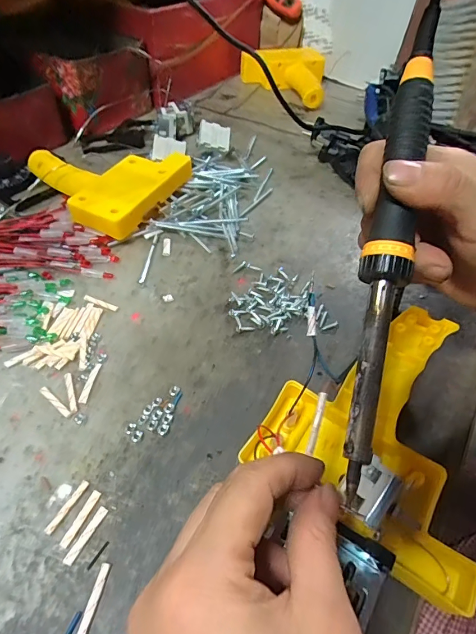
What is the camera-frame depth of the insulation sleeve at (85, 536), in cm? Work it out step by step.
Opposite edges: (105, 508), (65, 565)
Real size across the line of sight ≈ 3.7 cm
Size in pixels = √((105 - 65)² + (565 - 508)²) = 70 px
Focal length ≈ 400 px
Depth = focal length × real size / size in pixels = 400 × 3.7 / 70 = 21.1 cm
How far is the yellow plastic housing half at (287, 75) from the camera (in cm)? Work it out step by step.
Opposite edges: (240, 75), (323, 75)
Real size across the line of sight ≈ 13.4 cm
Size in pixels = 323 - 240 = 83 px
Depth = focal length × real size / size in pixels = 400 × 13.4 / 83 = 64.6 cm
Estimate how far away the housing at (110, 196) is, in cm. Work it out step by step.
Opposite edges: (28, 168), (192, 172)
Real size across the line of sight ≈ 17.0 cm
Size in pixels = √((192 - 28)² + (172 - 168)²) = 164 px
Depth = focal length × real size / size in pixels = 400 × 17.0 / 164 = 41.5 cm
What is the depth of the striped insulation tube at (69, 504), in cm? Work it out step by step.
Opposite edges: (87, 481), (46, 534)
Real size across the line of sight ≈ 3.7 cm
Size in pixels = √((87 - 46)² + (534 - 481)²) = 67 px
Depth = focal length × real size / size in pixels = 400 × 3.7 / 67 = 22.1 cm
